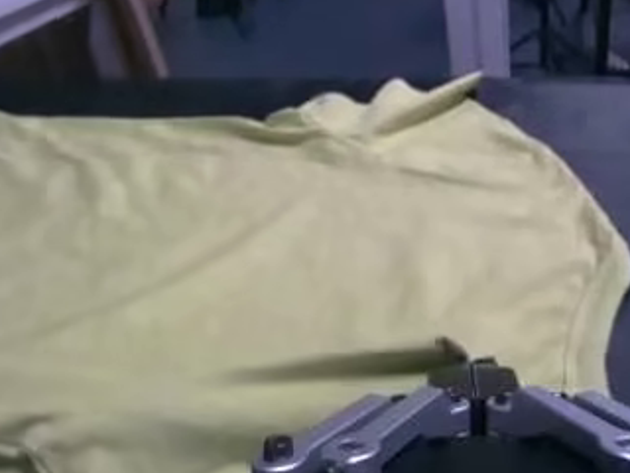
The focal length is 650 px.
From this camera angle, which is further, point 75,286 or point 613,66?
point 613,66

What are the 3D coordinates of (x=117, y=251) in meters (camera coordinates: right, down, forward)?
(-0.117, 0.009, 0.422)

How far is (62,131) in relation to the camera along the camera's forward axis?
58.9cm

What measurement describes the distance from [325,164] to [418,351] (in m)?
0.203

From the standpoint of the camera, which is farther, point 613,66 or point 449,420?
point 613,66

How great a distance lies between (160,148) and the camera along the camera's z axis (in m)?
0.532

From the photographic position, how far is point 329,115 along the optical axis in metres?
0.515

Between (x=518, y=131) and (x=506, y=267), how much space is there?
15.3 centimetres

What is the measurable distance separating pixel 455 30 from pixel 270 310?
946 millimetres

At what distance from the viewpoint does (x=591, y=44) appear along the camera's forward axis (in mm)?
2591

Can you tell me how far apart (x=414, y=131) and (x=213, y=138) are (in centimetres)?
16.1

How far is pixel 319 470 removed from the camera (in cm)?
15.4

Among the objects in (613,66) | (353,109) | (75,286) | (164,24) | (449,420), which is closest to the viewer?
(449,420)

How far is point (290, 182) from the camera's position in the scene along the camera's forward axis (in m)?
0.453

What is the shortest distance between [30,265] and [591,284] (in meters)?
0.330

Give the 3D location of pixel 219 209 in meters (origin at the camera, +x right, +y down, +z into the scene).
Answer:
(-0.060, -0.018, 0.440)

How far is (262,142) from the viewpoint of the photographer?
514 millimetres

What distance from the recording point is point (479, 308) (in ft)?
1.050

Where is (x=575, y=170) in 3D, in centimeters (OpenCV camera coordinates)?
(17.4, -4.4, 41.0)

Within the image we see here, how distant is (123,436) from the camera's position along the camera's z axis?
300 mm

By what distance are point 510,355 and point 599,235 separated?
10.3 cm

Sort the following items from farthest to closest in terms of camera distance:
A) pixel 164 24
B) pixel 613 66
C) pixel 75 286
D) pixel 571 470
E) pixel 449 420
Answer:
1. pixel 164 24
2. pixel 613 66
3. pixel 75 286
4. pixel 449 420
5. pixel 571 470
